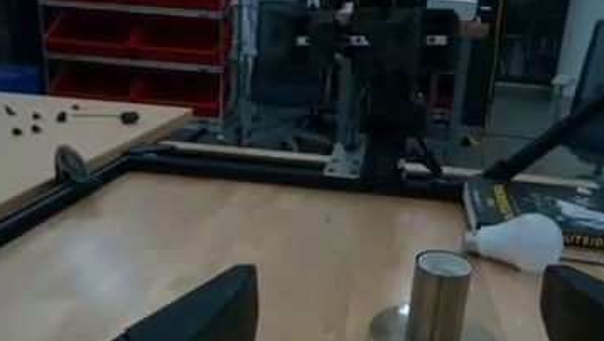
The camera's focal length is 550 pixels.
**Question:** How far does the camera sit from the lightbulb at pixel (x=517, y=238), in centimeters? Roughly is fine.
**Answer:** Maybe 52 centimeters.

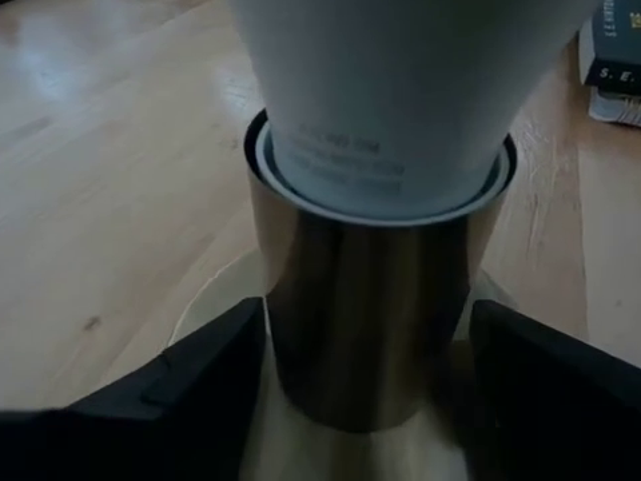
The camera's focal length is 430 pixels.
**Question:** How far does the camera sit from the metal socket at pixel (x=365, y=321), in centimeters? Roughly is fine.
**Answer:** Maybe 8 centimeters.

